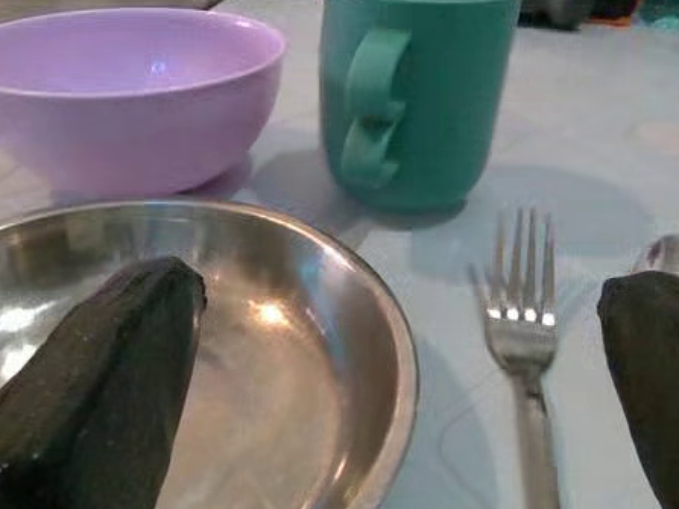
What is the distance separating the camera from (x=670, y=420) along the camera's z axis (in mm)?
81

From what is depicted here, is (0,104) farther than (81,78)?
No

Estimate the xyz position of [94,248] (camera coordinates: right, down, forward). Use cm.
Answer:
(-8.4, -0.2, 21.4)

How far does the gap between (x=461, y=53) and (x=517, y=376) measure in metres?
0.114

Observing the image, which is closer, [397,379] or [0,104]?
[397,379]

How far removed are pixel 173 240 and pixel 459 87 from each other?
11.8cm

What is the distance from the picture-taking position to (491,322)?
0.208m

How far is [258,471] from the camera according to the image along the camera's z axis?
16.3 cm

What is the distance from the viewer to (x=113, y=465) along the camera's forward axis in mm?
68

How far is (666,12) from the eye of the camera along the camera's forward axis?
606 millimetres

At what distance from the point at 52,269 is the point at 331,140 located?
0.384ft

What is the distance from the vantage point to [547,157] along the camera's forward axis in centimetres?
34.3

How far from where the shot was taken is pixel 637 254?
26.1 cm

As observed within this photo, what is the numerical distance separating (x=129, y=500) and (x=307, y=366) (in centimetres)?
11.2

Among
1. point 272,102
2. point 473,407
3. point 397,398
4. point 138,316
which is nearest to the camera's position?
point 138,316

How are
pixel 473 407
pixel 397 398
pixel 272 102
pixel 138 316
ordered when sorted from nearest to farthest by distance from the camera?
pixel 138 316 → pixel 397 398 → pixel 473 407 → pixel 272 102

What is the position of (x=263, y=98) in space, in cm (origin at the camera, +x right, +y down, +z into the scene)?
(-3.2, -6.6, 26.2)

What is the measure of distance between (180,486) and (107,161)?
0.436ft

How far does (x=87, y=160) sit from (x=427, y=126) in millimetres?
131

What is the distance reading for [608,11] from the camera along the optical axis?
607 mm

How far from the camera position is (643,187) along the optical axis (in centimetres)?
31.6

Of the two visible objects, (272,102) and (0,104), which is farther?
(272,102)

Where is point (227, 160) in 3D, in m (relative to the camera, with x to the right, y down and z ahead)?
(-0.049, -0.041, 0.270)
